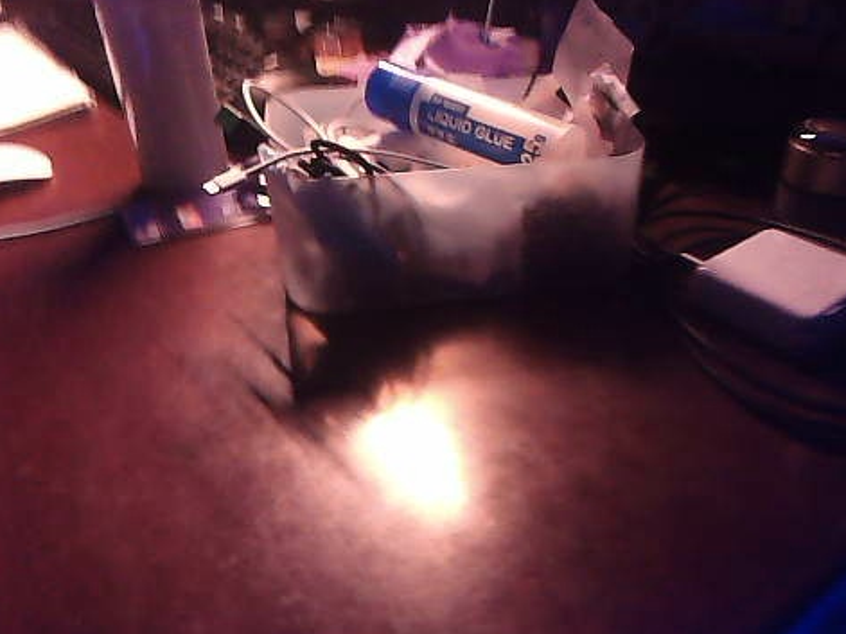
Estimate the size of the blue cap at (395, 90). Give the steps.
Actual size ≈ 3.3 cm
Endpoints: (384, 117), (404, 69)
Size in pixels = sqrt((404 - 384)^2 + (117 - 69)^2) = 52 px
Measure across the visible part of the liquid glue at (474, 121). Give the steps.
Actual size ≈ 3.6 cm
Endpoints: (464, 150), (484, 95)
Size in pixels = sqrt((484 - 464)^2 + (150 - 95)^2) = 59 px
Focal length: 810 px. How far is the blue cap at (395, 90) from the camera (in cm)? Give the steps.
Depth = focal length * actual size / size in pixels = 810 * 3.3 / 52 = 51.4 cm
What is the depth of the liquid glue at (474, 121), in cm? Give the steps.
Depth = focal length * actual size / size in pixels = 810 * 3.6 / 59 = 49.4 cm
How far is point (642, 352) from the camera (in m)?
0.454
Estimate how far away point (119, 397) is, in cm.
42.0
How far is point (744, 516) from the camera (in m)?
0.352
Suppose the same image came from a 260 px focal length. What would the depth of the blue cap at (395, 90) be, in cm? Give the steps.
Depth = focal length * actual size / size in pixels = 260 * 3.3 / 52 = 16.5 cm
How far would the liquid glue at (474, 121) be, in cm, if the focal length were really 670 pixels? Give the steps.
Depth = focal length * actual size / size in pixels = 670 * 3.6 / 59 = 40.9 cm
